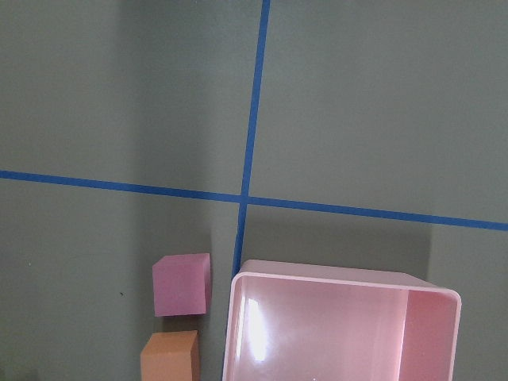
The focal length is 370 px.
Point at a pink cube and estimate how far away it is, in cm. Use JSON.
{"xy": [182, 287], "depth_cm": 42.6}
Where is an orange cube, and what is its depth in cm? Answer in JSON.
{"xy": [170, 355], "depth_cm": 42.7}
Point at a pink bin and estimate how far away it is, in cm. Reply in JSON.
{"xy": [307, 321], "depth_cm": 49.1}
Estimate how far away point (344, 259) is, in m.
0.49
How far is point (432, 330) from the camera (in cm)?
43.0
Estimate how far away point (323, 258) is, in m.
0.49
